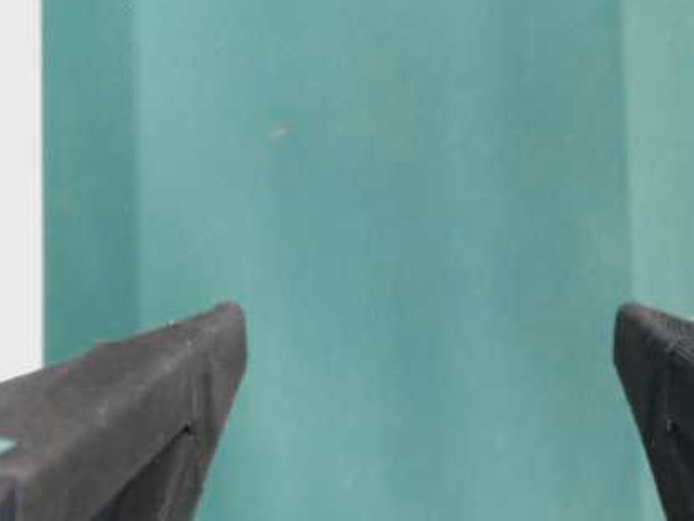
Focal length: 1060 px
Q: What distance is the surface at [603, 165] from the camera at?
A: Roughly 10.1 in.
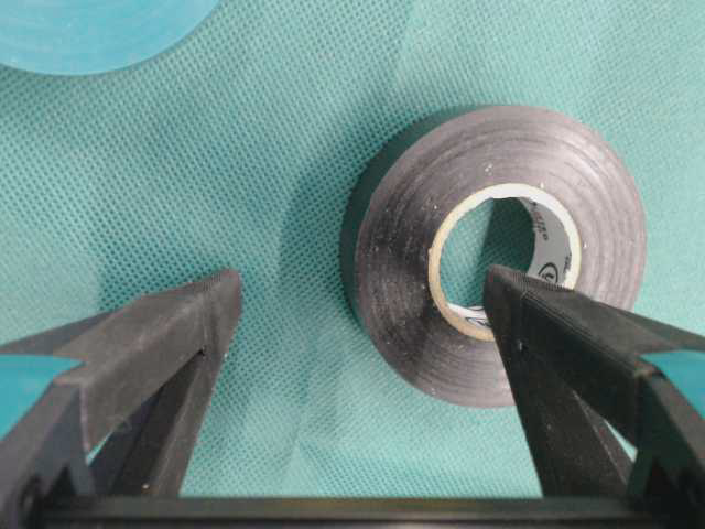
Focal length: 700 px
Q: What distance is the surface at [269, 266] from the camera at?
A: Roughly 6.5 in.
